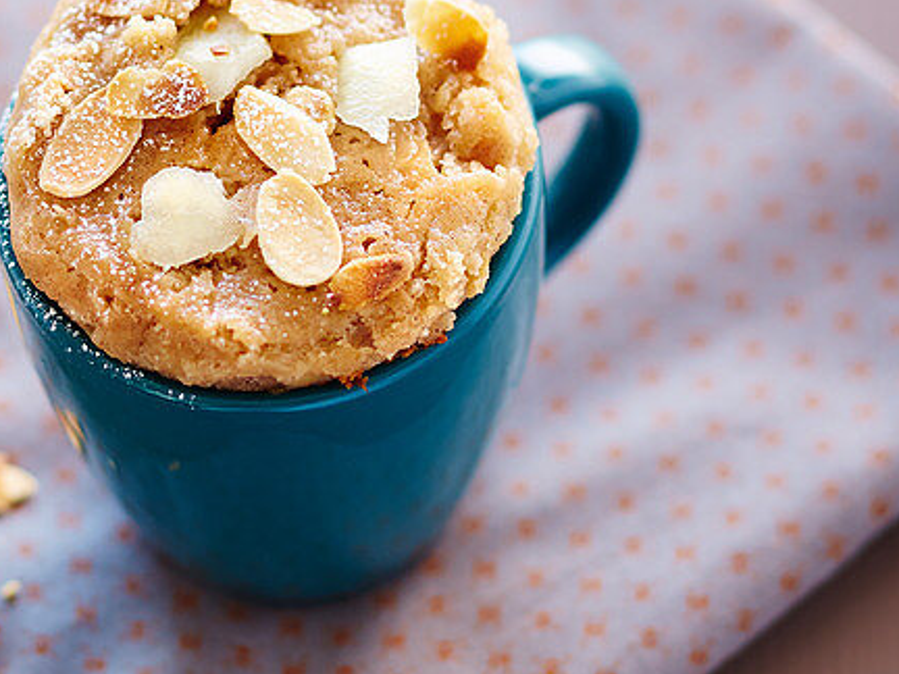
### Would the teal ceramic mug go between two walls 4 cm apart? Answer in JSON.
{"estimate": false}

### For this image, determine the depth of the mug cake. Answer in centimetres. Roughly is fine. Answer in JSON.
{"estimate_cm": 35}

